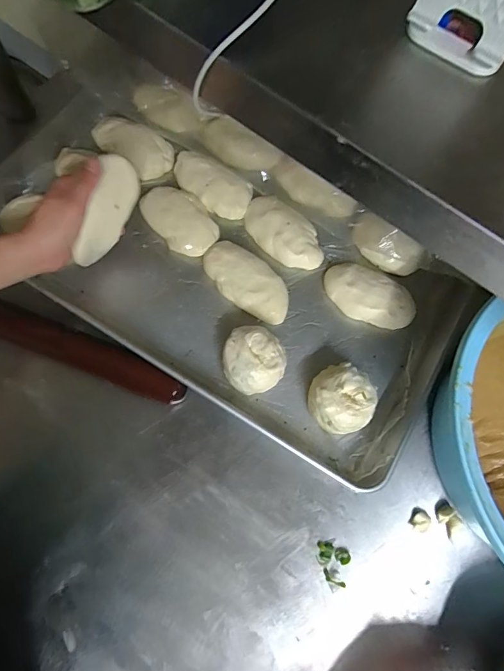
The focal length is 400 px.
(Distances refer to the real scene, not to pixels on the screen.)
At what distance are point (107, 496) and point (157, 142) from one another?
46.8 cm

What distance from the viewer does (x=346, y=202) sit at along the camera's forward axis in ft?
1.864

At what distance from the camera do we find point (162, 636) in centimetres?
40.6

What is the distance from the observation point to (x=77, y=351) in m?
0.469

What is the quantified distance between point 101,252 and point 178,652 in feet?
1.455

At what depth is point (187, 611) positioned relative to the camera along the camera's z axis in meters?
0.417

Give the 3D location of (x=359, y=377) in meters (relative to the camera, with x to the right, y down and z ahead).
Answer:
(0.122, 0.047, 0.460)

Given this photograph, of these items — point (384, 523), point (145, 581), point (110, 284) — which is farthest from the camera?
point (110, 284)

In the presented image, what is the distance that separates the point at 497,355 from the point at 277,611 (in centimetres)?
39.8

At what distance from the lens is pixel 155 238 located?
54.5 centimetres

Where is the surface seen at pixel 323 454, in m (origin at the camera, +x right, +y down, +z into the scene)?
(0.083, 0.139, 0.473)

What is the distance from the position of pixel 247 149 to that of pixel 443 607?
0.616m

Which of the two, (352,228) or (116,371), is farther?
(352,228)

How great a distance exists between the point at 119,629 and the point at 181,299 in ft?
1.218

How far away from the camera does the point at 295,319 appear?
53.2 cm

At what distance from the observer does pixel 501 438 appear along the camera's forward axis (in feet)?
1.611

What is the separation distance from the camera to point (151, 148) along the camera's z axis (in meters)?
0.562

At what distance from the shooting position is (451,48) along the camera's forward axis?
0.926ft

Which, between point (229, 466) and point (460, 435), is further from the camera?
point (229, 466)

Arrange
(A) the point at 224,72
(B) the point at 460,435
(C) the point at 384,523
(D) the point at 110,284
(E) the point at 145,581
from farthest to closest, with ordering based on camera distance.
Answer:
(D) the point at 110,284 → (C) the point at 384,523 → (E) the point at 145,581 → (B) the point at 460,435 → (A) the point at 224,72

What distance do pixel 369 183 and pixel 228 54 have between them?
0.126 metres

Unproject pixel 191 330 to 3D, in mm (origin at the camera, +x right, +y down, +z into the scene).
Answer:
(-77, -6, 511)
